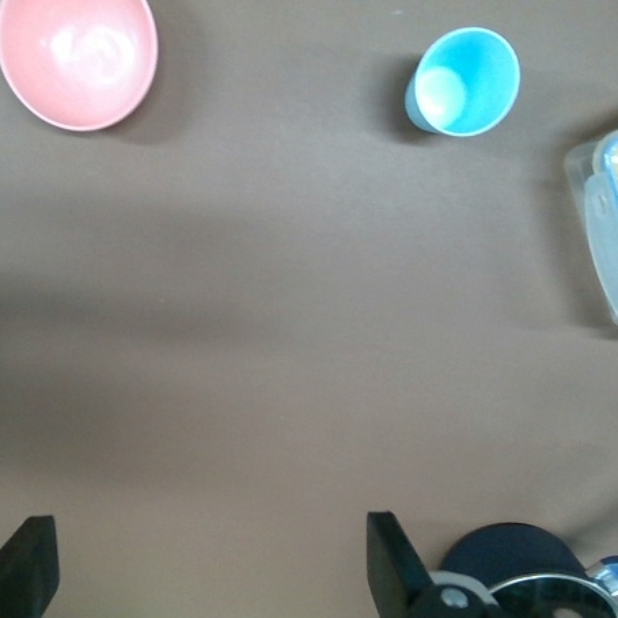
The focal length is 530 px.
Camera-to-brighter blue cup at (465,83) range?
The camera is 45.3cm from the brighter blue cup at (465,83).
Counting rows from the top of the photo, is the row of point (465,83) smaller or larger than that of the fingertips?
The row number is smaller for point (465,83).
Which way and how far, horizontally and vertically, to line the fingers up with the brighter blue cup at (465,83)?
Roughly 20.1cm to the right and 23.7cm up.
